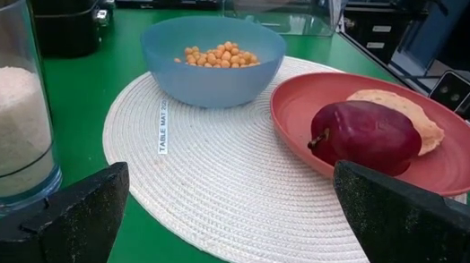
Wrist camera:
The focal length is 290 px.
- Give the distance from the end effector fingertips to the blue bowl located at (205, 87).
- ~20.2 cm
- How far would my fingertips travel in a straight line to get to the orange-red plate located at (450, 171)?
- ~26.2 cm
